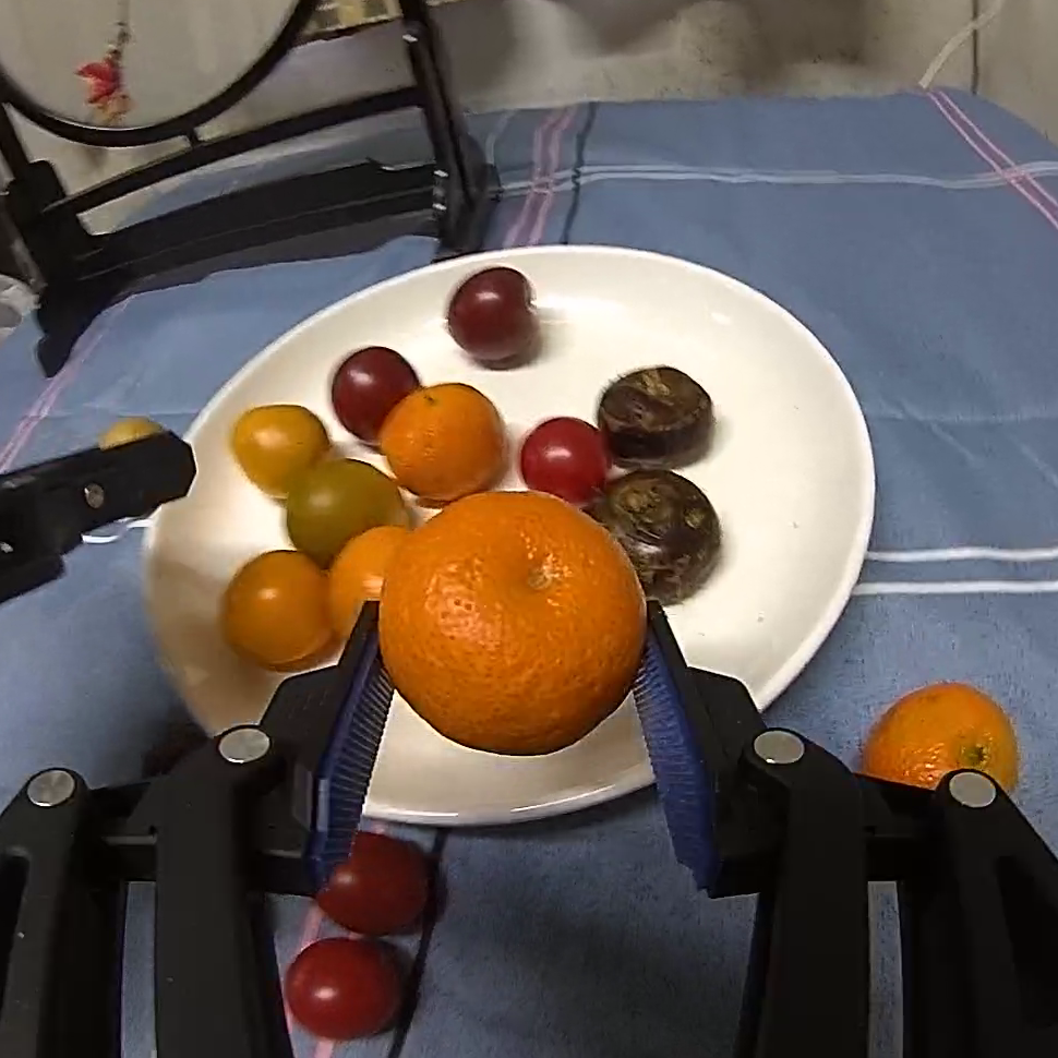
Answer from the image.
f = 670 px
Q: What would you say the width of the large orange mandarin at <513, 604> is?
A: 41 millimeters
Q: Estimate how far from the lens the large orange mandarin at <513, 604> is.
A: 96 millimeters
